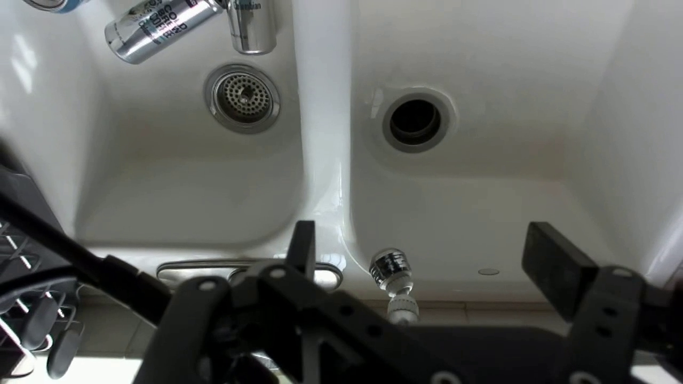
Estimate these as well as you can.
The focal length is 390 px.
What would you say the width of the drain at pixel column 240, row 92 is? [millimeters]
roughly 112 millimeters

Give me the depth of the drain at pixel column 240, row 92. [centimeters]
61.3 centimeters.

